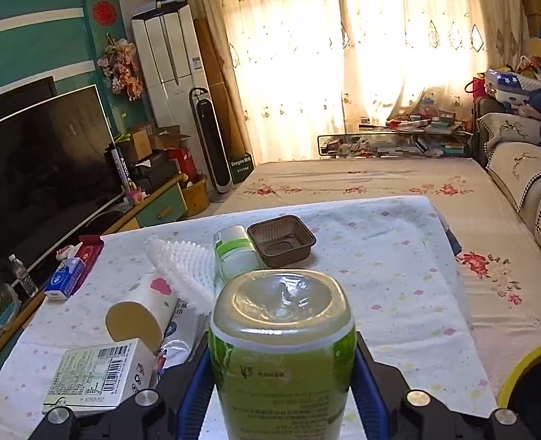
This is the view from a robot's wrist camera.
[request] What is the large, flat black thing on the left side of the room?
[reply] It is a television.
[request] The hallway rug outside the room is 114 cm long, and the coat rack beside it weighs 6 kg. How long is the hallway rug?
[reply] The hallway rug is 114 cm long.
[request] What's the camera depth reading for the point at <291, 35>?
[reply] 237.6 cm
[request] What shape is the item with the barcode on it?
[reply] A rectangular box
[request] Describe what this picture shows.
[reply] A black gripper holds a green container in front of a table with a white cloth and assorted items, in a living room with a TV and a curtained window.
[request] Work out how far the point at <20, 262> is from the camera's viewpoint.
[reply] 110.4 cm
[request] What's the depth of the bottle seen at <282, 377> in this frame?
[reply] 8.5 cm
